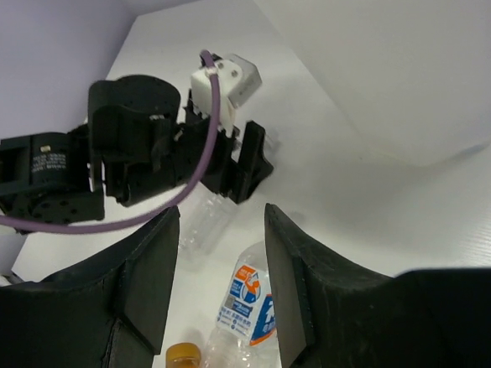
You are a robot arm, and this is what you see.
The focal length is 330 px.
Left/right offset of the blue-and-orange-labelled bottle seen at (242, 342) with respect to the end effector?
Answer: Right by 1.4 cm
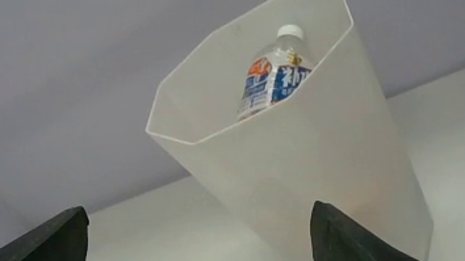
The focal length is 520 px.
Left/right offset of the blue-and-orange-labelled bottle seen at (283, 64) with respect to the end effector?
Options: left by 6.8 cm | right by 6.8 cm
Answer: right by 6.8 cm
